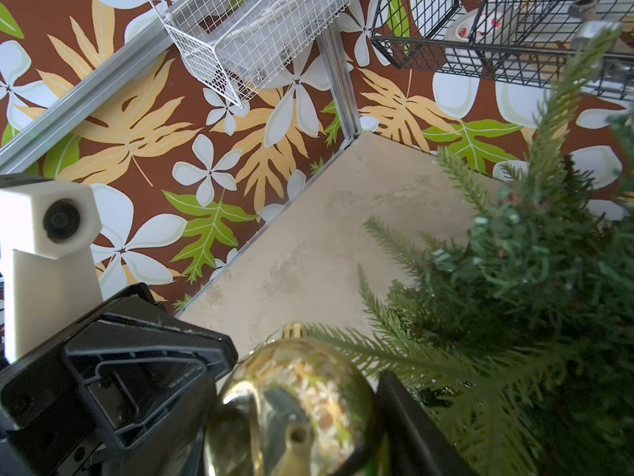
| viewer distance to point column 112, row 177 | 44 cm |
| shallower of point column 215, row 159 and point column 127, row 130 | Point column 127, row 130 |
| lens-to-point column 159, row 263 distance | 57 cm |
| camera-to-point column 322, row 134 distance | 71 cm |
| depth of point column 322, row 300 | 52 cm |
